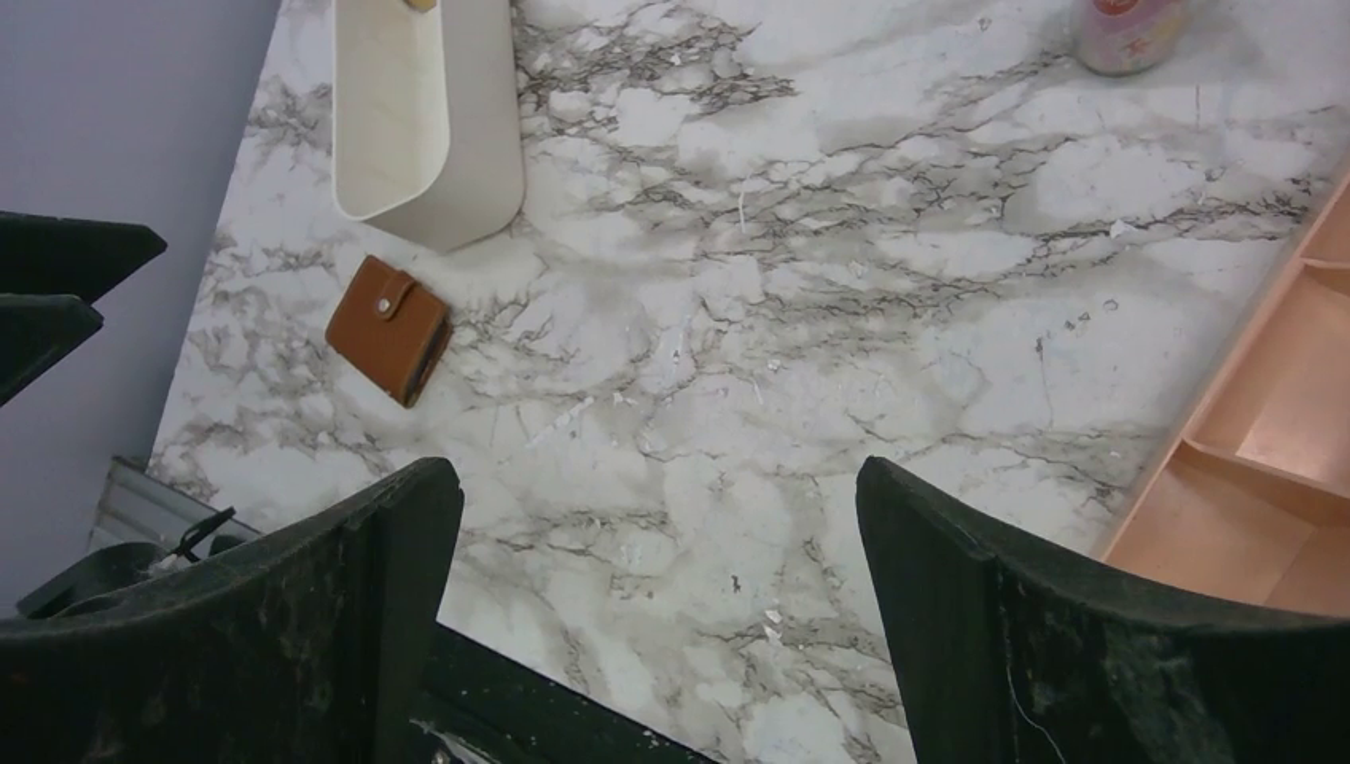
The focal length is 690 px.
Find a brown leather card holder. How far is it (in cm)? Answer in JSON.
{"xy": [386, 333], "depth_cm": 50.2}
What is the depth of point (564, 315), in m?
0.454
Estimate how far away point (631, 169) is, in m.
0.449
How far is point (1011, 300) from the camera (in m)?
0.337
